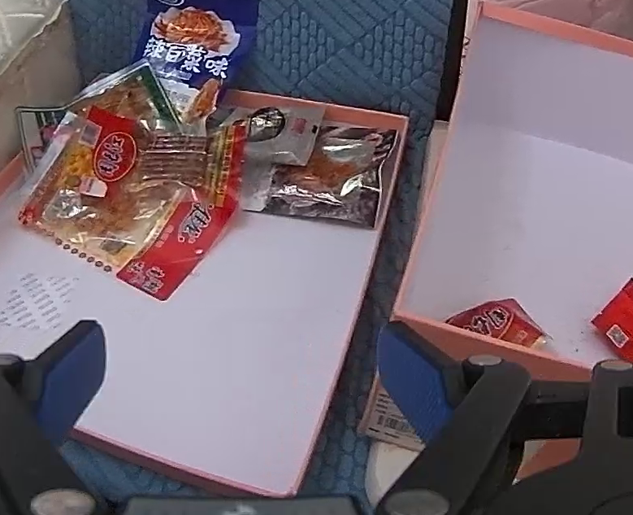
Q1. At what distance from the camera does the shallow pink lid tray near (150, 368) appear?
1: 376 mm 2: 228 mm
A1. 1

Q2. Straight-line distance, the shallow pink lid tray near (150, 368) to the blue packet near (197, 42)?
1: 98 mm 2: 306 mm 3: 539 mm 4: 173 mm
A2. 2

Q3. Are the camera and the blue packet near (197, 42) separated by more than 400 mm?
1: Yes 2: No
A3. 1

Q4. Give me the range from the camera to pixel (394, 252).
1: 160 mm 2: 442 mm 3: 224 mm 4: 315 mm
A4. 2

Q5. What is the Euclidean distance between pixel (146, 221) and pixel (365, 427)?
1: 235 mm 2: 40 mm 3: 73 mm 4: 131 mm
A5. 1

